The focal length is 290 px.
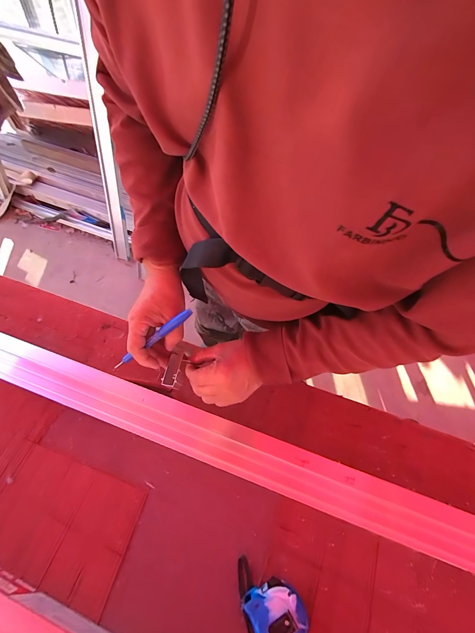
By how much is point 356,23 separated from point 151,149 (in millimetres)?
285

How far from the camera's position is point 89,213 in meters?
1.67

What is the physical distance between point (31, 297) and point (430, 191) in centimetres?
70.0

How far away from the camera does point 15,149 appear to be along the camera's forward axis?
1927mm

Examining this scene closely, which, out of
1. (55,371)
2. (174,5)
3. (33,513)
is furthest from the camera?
(55,371)

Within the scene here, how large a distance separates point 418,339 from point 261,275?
0.17 meters

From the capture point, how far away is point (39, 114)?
1.62m

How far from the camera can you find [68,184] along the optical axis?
1.72 metres

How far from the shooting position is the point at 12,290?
61.6 centimetres

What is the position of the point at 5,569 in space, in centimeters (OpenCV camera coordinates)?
(-31.7, 34.6, 39.7)

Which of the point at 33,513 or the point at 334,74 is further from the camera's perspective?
the point at 33,513

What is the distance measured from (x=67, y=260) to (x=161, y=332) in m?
1.50

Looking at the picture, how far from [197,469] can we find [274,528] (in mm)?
143

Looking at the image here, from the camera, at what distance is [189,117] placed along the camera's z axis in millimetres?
211

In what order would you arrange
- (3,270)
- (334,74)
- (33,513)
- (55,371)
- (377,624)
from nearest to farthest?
(334,74), (377,624), (33,513), (55,371), (3,270)

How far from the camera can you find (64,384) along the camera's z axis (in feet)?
1.70

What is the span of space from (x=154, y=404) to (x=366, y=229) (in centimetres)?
44.1

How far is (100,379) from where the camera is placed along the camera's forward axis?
52.3 cm

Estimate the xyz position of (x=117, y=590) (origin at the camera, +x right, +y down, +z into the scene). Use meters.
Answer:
(-0.163, 0.371, 0.394)

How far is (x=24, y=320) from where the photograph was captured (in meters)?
0.58

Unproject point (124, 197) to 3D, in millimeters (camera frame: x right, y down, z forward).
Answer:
(-524, -552, 1343)

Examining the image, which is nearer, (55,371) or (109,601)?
(109,601)

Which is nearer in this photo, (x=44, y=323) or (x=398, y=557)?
(x=398, y=557)
